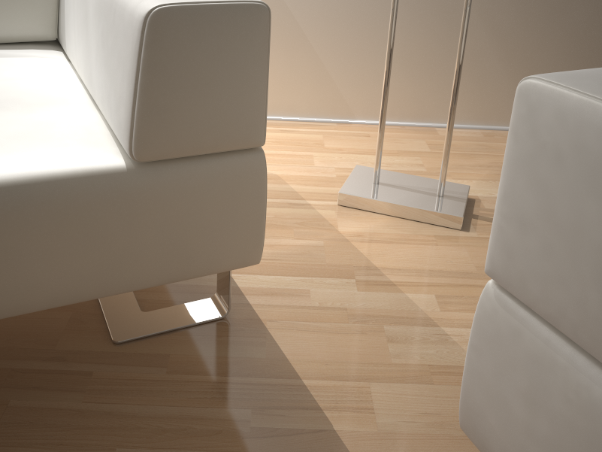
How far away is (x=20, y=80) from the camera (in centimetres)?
102

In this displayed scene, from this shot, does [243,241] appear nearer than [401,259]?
Yes

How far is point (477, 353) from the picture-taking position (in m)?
0.68

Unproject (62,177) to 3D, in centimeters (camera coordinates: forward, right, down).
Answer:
(79, -29, -6)

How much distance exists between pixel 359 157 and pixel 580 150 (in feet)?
4.44

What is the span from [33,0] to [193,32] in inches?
24.7

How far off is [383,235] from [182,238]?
67 centimetres

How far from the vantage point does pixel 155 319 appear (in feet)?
3.80

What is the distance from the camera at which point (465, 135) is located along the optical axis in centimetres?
206

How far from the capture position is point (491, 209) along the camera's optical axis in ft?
5.31

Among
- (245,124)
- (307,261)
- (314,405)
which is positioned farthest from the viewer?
(307,261)

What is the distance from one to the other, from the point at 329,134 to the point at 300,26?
0.34 meters

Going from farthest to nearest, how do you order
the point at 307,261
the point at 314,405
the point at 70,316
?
the point at 307,261
the point at 70,316
the point at 314,405

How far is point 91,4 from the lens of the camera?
3.18 feet

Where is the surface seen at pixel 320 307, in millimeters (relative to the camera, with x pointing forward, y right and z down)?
(1227, 35, 144)

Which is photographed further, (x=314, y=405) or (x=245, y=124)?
(x=314, y=405)

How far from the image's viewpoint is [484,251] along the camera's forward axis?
4.73 ft

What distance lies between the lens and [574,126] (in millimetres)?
507

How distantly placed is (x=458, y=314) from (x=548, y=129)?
75 centimetres

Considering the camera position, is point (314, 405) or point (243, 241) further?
point (314, 405)

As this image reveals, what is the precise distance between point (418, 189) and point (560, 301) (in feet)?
3.49

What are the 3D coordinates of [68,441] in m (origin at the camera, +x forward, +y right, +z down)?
(0.93, -0.31, 0.28)

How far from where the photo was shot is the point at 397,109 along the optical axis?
2.08 metres
